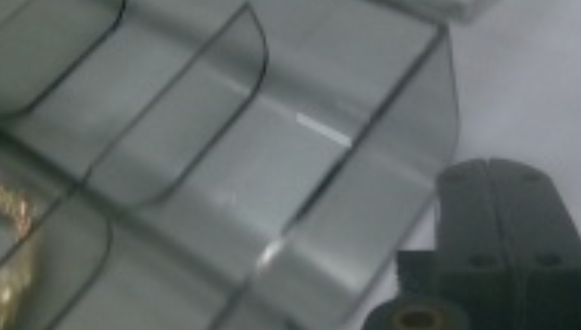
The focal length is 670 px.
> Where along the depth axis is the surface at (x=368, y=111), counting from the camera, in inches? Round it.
About 7 inches from the camera.
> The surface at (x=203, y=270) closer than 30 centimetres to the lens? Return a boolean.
True
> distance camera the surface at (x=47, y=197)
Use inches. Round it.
7 inches, roughly.
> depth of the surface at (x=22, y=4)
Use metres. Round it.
That's 0.24 metres.
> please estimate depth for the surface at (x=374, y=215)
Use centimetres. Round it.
13 centimetres.
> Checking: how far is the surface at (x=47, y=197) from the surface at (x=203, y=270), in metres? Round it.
Straight line: 0.05 metres.
